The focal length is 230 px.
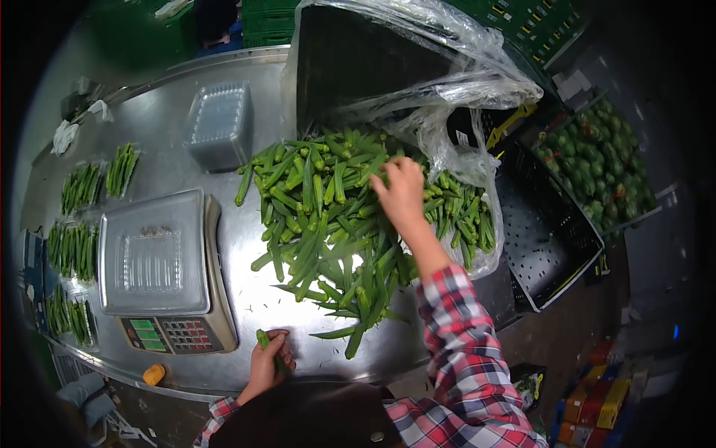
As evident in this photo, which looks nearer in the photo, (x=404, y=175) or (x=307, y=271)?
(x=404, y=175)

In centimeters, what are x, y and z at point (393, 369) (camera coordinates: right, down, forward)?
(7.1, 33.4, 45.4)

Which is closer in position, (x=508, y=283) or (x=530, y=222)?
(x=508, y=283)

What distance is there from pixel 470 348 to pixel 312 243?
0.329 meters

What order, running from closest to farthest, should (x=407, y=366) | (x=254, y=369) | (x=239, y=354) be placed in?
(x=254, y=369) → (x=239, y=354) → (x=407, y=366)

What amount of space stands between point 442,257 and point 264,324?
37.8 centimetres

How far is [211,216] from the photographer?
15.87 inches

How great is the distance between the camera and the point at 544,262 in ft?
2.541

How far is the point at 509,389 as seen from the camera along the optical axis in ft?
0.554

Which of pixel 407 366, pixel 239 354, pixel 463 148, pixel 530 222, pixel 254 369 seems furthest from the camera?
pixel 530 222

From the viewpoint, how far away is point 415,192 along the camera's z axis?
1.221 feet

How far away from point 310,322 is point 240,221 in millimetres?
276

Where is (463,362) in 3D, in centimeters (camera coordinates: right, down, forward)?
(12.8, 17.5, 23.3)

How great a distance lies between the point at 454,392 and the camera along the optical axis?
20.1cm

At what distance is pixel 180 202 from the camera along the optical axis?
353 mm

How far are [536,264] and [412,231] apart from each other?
0.830 meters

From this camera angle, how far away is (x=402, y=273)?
469 mm

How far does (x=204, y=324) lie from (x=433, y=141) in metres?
0.596

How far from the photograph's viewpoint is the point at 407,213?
1.182 ft

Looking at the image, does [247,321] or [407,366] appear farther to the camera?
[407,366]

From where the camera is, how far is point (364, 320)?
437mm

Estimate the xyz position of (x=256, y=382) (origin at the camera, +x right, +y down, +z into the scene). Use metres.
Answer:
(-0.170, 0.253, 0.273)

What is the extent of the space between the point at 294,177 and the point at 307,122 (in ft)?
0.522
